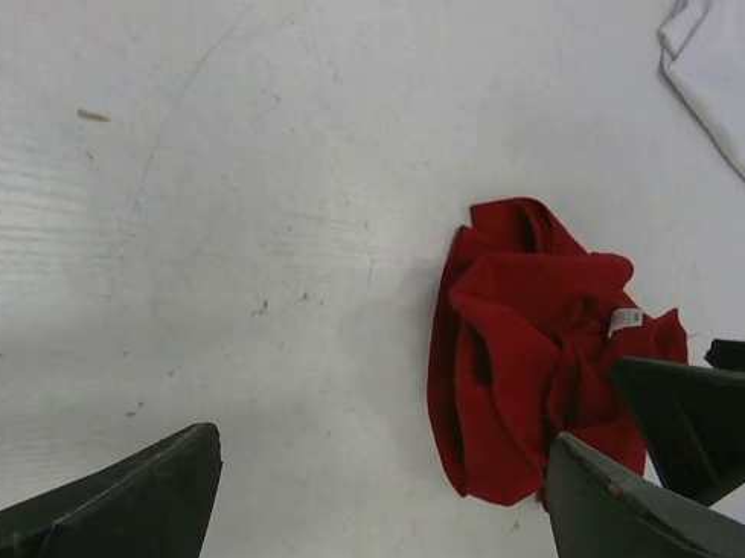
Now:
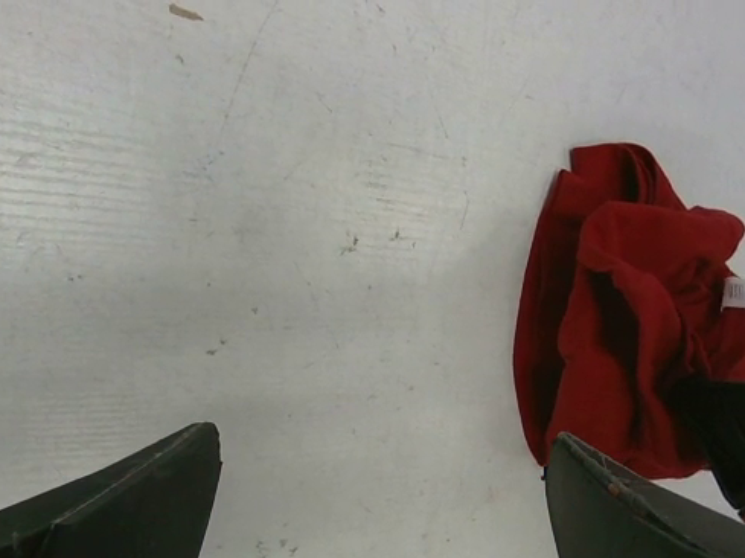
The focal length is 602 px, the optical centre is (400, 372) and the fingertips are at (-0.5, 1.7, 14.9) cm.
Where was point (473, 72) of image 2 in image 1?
[370, 146]
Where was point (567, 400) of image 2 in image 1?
[472, 434]
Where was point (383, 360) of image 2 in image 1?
[298, 410]
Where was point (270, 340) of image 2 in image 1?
[187, 399]
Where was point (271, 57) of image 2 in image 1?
[176, 147]
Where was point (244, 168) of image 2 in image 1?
[154, 247]
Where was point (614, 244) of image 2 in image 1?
[491, 292]
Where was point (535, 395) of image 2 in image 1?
[450, 431]
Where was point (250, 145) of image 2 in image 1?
[159, 226]
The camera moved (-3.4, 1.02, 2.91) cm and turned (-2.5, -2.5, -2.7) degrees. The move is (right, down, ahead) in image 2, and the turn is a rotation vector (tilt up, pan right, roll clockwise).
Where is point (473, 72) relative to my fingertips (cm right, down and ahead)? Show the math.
In image 1: (370, 146)
Lens distortion: small
Without the rotation = (370, 146) rotated by (2.5, 2.5, 2.7) degrees = (407, 115)
Shift in x = 407 - 473 = -66 px
Pixels from centre = 407 - 400 = 7 px
Depth = (focal length · move right - pixels from centre · move ahead) / shift = (602 · (-3.4) - 7 · 2.91) / (-66) = (-2046.8 - 20.37) / (-66) = -2067.17 / (-66) = 31.3 cm
Right of the camera ≈ 3.8 cm
Down from the camera ≈ -15.7 cm
From the fingertips = (right, down, depth) - fingertips = (3.8, -15.7, 31.3) - (-0.5, 1.7, 14.9) = (4.3, -17.4, 16.4) cm
If I closed now, would that point be between the fingertips? no
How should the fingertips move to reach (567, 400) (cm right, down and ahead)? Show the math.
In image 1: (472, 434)
Lens distortion: small
Without the rotation = (472, 434) rotated by (2.5, 2.5, 2.7) degrees = (496, 412)
Shift in x = 496 - 567 = -71 px
Pixels from centre = 496 - 400 = 96 px
Depth = (focal length · move right - pixels from centre · move ahead) / shift = (602 · (-3.4) - 96 · 2.91) / (-71) = (-2046.8 - 279.36) / (-71) = -2326.16 / (-71) = 32.8 cm
Right of the camera = (x - centre x) · depth / focal length = (567 - 400) · 32.8 / 602 = 9.1 cm
Down from the camera = (y - centre y) · depth / focal length = (400 - 372) · 32.8 / 602 = 1.5 cm
From the fingertips = (right, down, depth) - fingertips = (9.1, 1.5, 32.8) - (-0.5, 1.7, 14.9) = (9.6, -0.2, 17.9) cm
If I closed now, would that point be between the fingertips? no
